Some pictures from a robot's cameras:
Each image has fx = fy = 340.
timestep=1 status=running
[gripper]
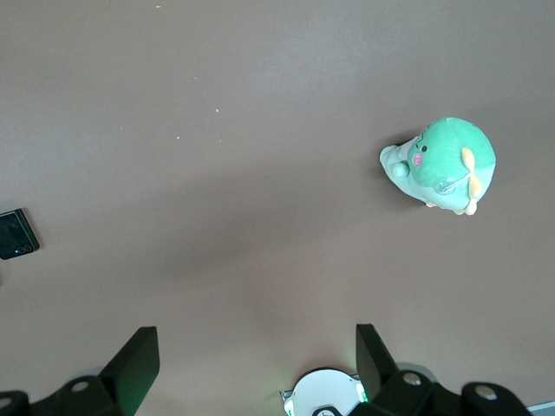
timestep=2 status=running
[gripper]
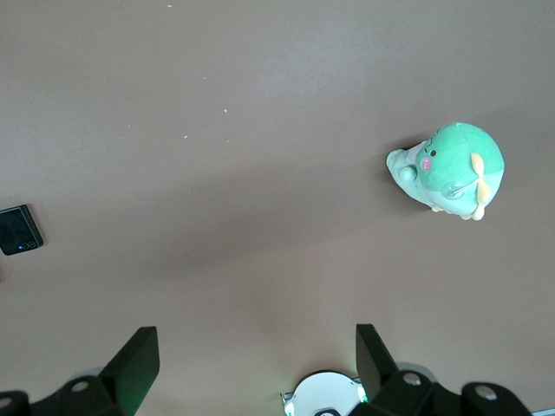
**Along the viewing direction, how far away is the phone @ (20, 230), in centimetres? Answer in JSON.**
{"result_cm": 61.0}

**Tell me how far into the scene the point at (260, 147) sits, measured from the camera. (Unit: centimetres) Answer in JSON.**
{"result_cm": 58.5}

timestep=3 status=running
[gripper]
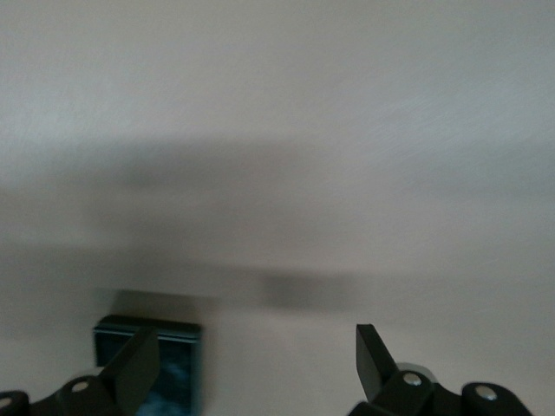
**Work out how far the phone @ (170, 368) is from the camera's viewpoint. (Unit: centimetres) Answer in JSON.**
{"result_cm": 22.1}

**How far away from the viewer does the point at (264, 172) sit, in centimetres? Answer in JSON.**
{"result_cm": 20.6}

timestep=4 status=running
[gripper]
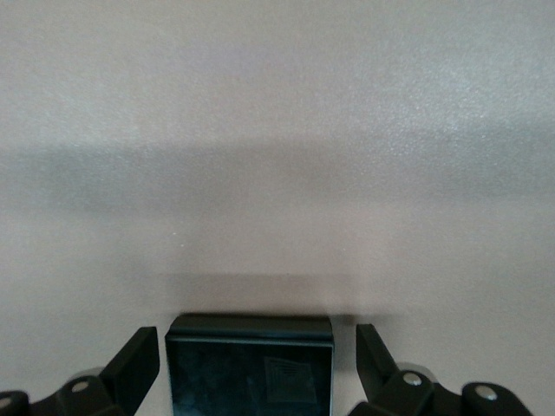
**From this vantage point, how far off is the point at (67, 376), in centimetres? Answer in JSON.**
{"result_cm": 16.7}

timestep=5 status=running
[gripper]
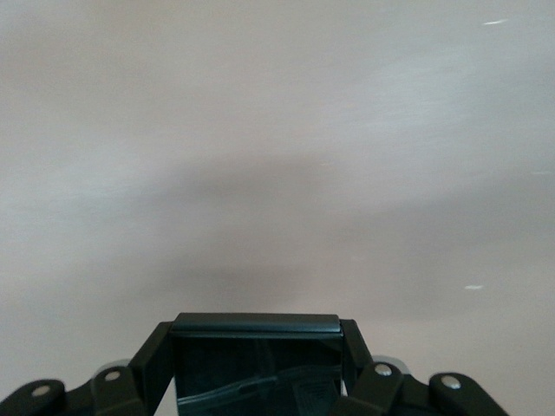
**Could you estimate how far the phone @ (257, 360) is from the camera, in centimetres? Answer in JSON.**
{"result_cm": 13.4}

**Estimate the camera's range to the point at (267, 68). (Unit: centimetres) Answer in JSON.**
{"result_cm": 25.9}

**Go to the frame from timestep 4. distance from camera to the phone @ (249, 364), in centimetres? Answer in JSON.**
{"result_cm": 14.1}

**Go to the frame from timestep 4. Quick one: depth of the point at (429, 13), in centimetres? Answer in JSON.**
{"result_cm": 12.7}

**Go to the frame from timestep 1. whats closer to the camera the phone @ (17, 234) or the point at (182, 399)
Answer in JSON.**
{"result": "phone @ (17, 234)"}

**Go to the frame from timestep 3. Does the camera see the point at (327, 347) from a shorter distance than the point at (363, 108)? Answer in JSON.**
{"result": false}

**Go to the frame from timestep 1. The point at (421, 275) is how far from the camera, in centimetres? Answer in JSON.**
{"result_cm": 65.5}

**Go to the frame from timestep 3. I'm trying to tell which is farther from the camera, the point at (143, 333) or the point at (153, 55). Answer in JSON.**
{"result": "point at (153, 55)"}

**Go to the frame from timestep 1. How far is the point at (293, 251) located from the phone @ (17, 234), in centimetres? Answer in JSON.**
{"result_cm": 51.1}

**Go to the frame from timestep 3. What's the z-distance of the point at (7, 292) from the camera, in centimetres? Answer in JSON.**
{"result_cm": 23.8}

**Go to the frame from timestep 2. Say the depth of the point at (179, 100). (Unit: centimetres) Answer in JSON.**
{"result_cm": 56.2}

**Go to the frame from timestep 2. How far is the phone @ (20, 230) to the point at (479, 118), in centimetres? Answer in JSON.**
{"result_cm": 84.3}

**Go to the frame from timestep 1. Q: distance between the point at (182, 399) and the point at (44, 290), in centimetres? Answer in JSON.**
{"result_cm": 37.3}

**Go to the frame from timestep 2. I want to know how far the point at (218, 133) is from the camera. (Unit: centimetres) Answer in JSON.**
{"result_cm": 57.8}

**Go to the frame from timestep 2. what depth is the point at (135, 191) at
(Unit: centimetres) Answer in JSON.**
{"result_cm": 60.6}

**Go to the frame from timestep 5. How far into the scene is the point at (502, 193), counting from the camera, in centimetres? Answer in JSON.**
{"result_cm": 26.1}

